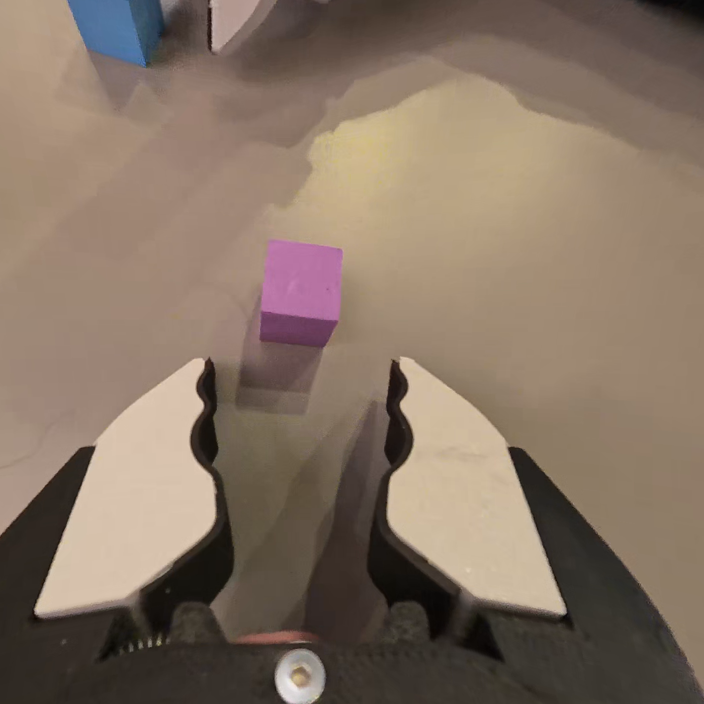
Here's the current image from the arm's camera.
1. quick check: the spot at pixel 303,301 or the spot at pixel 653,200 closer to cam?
Looks like the spot at pixel 303,301.
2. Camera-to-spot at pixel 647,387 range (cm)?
Somewhere near 18.3 centimetres.
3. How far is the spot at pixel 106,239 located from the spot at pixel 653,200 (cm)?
Roughly 23.9 centimetres.
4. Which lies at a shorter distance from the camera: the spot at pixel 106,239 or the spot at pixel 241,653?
The spot at pixel 241,653, I think.
